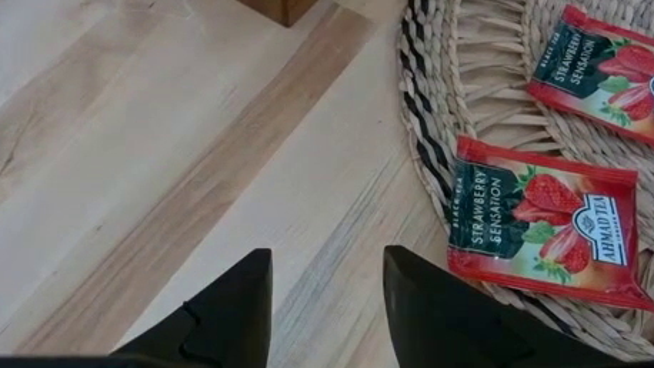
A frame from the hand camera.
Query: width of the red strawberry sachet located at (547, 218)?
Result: Approximately 7.0 cm.
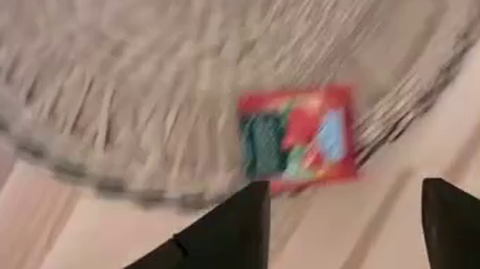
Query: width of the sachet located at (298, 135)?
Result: Approximately 7.7 cm.
